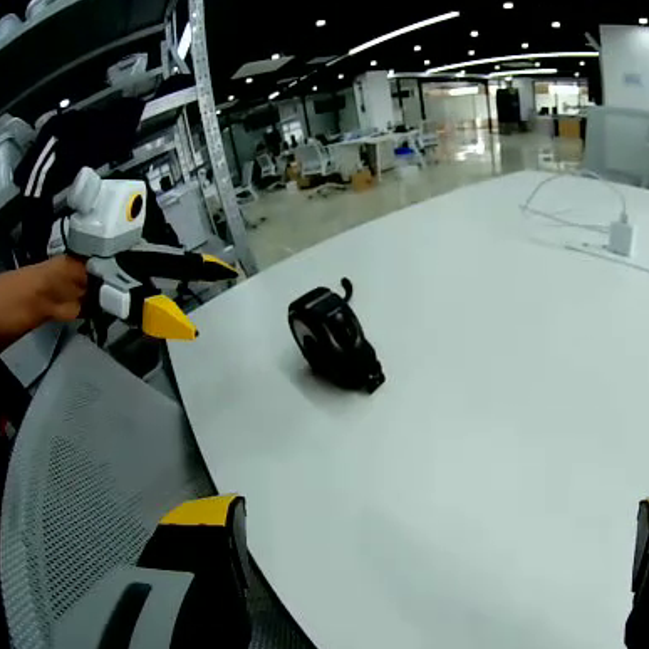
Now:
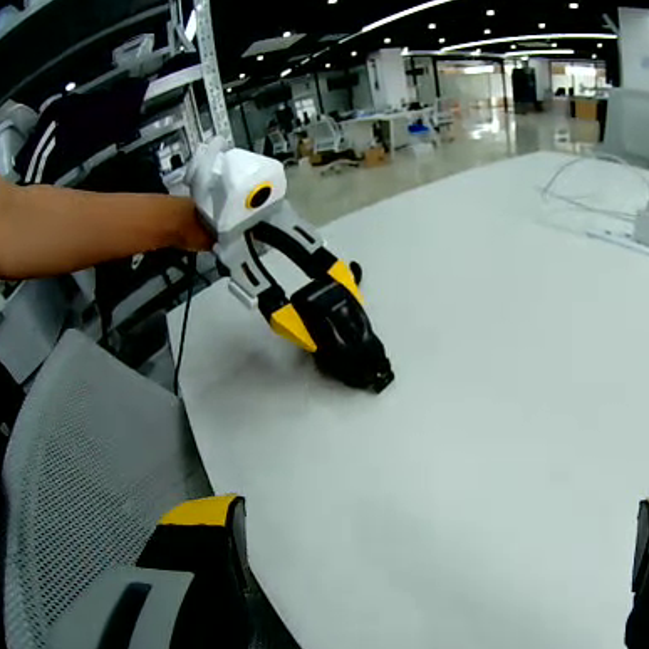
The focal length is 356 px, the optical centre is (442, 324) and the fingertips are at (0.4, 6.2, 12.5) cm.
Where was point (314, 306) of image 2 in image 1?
[311, 312]
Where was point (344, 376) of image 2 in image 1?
[338, 378]
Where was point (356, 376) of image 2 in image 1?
[349, 378]
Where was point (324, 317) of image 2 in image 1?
[320, 323]
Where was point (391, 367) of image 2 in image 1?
[382, 369]
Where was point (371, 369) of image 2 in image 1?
[363, 371]
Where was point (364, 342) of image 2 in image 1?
[357, 347]
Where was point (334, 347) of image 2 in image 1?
[330, 351]
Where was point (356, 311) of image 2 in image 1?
[350, 317]
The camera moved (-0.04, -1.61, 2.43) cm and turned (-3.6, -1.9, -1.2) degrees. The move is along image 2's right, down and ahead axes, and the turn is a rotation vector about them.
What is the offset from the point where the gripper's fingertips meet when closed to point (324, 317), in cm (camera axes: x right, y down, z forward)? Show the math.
Match in image 1: (320, 323)
Lens distortion: small
Corrected for the turn = (320, 323) rotated by (3.6, 1.9, 1.2) degrees = (333, 298)
Parallax in y = 298 − 317 = -19 px
Pixels from centre = 298 − 324 = -26 px
Depth = (focal length × move down − pixels from centre × move ahead) ÷ parallax = (356 × (-1.61) − (-26) × 2.43) ÷ (-19) = (-573.16 − (-63.18)) ÷ (-19) = -509.98 ÷ (-19) = 26.8 cm
Right of the camera ≈ -9.3 cm
Down from the camera ≈ -0.5 cm
From the fingertips = (right, down, depth) − fingertips = (-9.3, -0.5, 26.8) − (0.4, 6.2, 12.5) = (-9.7, -6.7, 14.3) cm
Would the fingertips close on that exact spot? no
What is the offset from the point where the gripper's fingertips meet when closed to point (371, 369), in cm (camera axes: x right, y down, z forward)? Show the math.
Match in image 1: (363, 371)
Lens distortion: small
Corrected for the turn = (363, 371) rotated by (3.6, 1.9, 1.2) degrees = (375, 347)
Parallax in y = 347 − 369 = -22 px
Pixels from centre = 347 − 324 = 23 px
Depth = (focal length × move down − pixels from centre × move ahead) ÷ parallax = (356 × (-1.61) − 23 × 2.43) ÷ (-22) = (-573.16 − 55.89) ÷ (-22) = -629.05 ÷ (-22) = 28.6 cm
Right of the camera ≈ -5.9 cm
Down from the camera ≈ 3.7 cm
From the fingertips = (right, down, depth) − fingertips = (-5.9, 3.7, 28.6) − (0.4, 6.2, 12.5) = (-6.3, -2.5, 16.1) cm
Would the fingertips close on that exact spot? no
